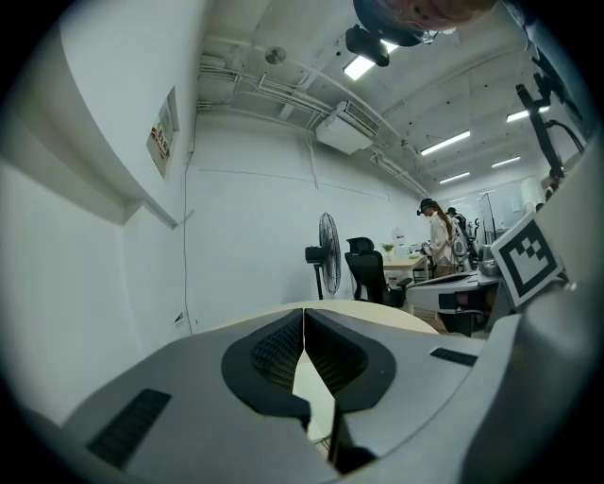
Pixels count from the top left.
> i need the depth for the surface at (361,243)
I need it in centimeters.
Roughly 142 centimeters.
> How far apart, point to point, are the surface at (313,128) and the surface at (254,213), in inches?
Roughly 76 inches.
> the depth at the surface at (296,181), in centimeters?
Roughly 203 centimeters.
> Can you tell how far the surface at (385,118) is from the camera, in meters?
Roughly 2.13 meters.
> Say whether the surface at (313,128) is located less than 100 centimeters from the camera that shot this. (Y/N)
N.
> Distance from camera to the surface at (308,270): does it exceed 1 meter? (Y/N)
Y.
